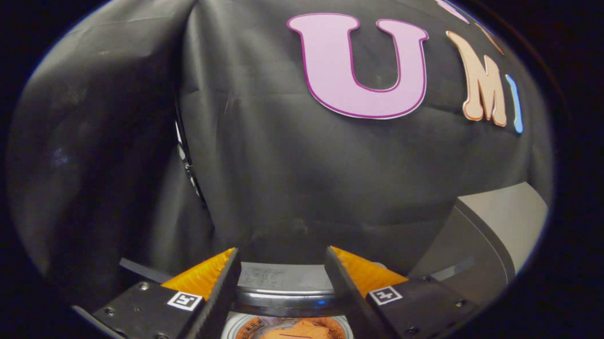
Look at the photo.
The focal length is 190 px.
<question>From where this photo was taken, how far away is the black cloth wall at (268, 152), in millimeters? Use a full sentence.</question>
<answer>Looking through the camera, the black cloth wall at (268, 152) is about 298 millimeters away.</answer>
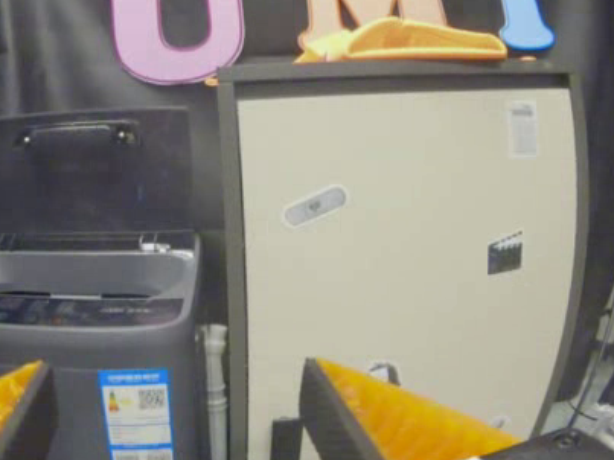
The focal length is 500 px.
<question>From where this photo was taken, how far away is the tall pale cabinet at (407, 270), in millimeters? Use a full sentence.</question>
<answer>Looking through the camera, the tall pale cabinet at (407, 270) is about 453 millimeters away.</answer>
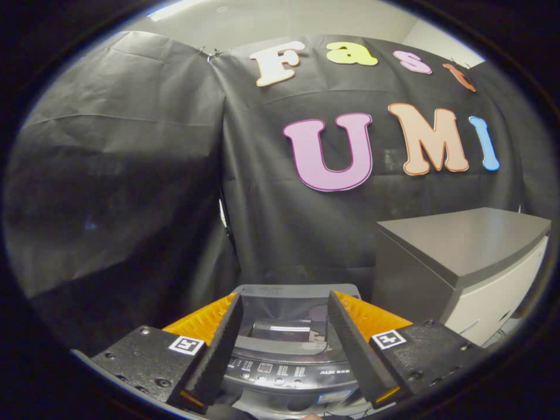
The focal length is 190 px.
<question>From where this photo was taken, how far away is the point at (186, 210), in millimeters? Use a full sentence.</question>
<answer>Looking through the camera, the point at (186, 210) is about 425 millimeters away.</answer>
